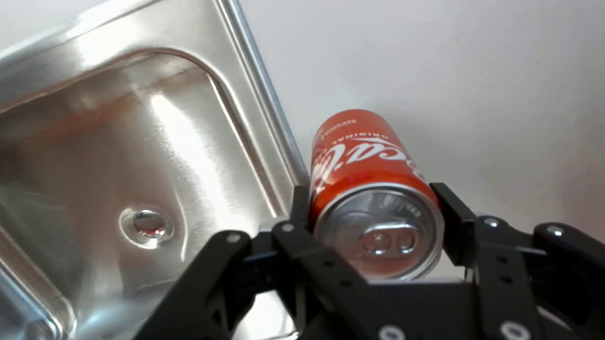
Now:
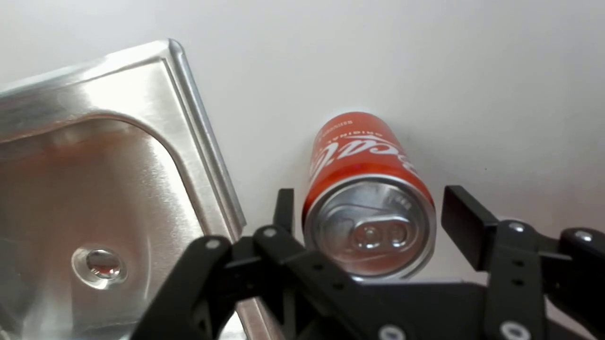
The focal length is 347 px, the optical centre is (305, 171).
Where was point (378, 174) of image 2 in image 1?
moved
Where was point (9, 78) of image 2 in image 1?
[55, 22]
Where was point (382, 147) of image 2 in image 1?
moved
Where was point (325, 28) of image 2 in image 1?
out of view
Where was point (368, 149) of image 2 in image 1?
moved
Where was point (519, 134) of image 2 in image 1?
[572, 24]
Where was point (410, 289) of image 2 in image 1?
on the gripper
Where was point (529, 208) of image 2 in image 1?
[582, 104]
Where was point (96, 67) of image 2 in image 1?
out of view
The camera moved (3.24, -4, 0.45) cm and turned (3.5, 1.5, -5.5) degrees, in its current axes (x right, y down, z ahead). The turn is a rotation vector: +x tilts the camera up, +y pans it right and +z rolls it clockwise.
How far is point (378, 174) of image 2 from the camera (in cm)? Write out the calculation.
Match in image 1: it moved, so can't triangulate
Depth ≈ 13.9 cm
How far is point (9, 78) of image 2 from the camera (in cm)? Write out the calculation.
Match in image 1: (55, 22)
Lens distortion: small
Without the rotation = (55, 22) rotated by (-3.5, -1.5, 5.5) degrees = (62, 21)
Disparity in y = 21 − 78 = -57 px
Pixels from centre = 21 − 171 = -150 px
Depth = (focal length × move down − pixels from centre × move ahead) ÷ disparity = (347 × (-4) − (-150) × 0.45) ÷ (-57) = (-1388 − (-67.5)) ÷ (-57) = -1320.5 ÷ (-57) = 23.2 cm
